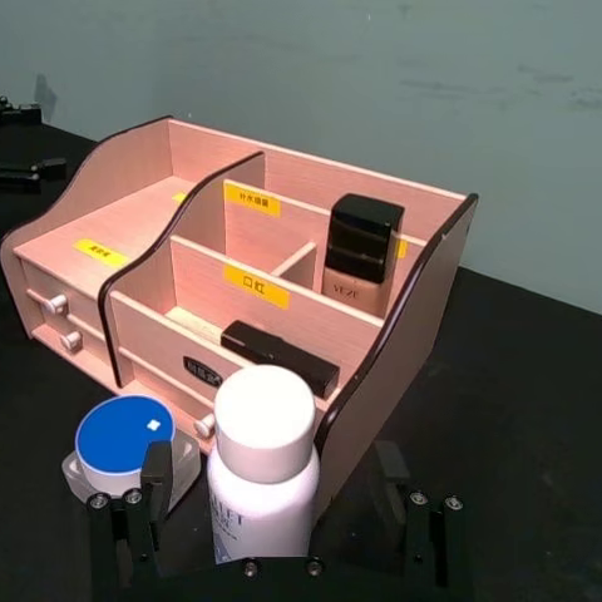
[request] How wide does the white cap seen at (265, 408) measure? Use a full sentence.
[reply] In reality, the white cap seen at (265, 408) is 1.3 inches wide.
[request] Checking: how far is the white cap seen at (265, 408) from my camera right now? Use a full sentence.
[reply] The distance between the lens and the white cap seen at (265, 408) is 6.6 inches.
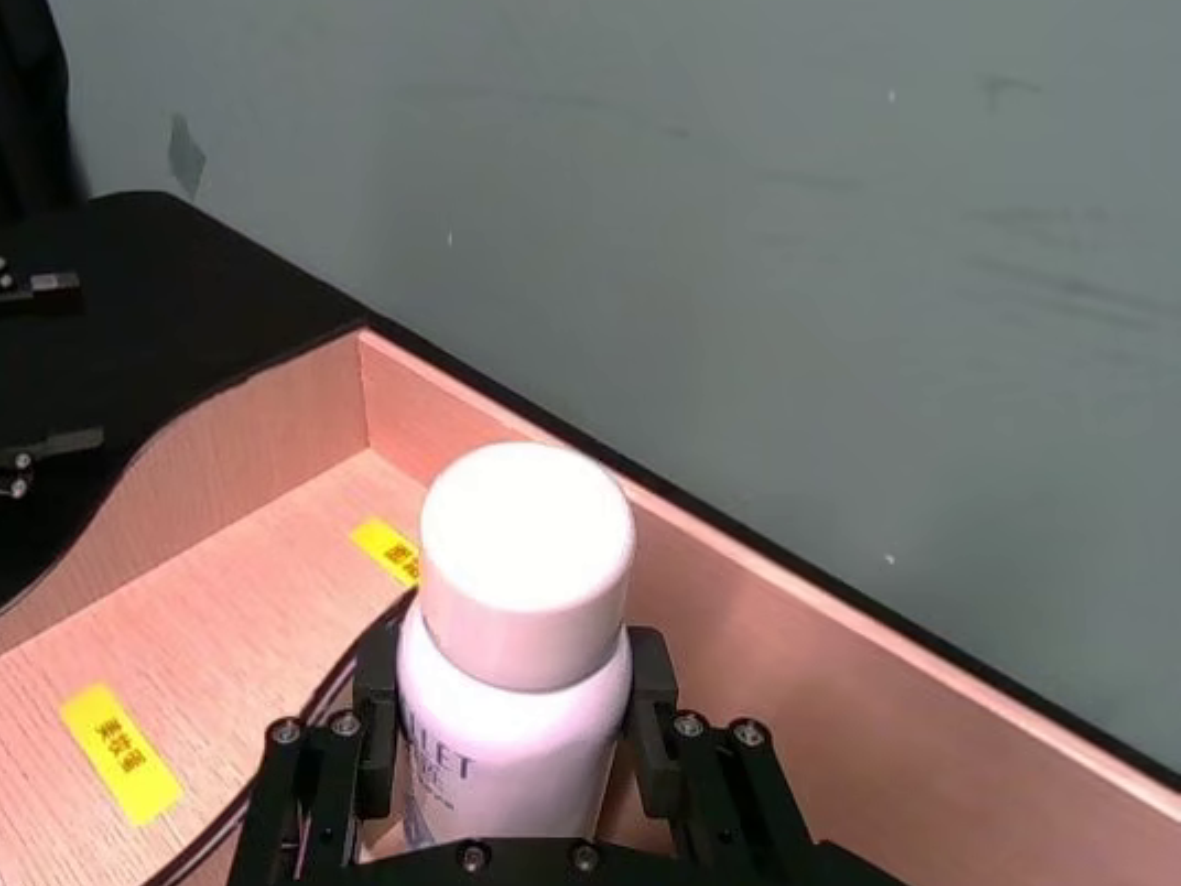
[request] Checking: how far is the white cap seen at (527, 525) from my camera right now? Use a full sentence.
[reply] The distance between the lens and the white cap seen at (527, 525) is 5.1 inches.
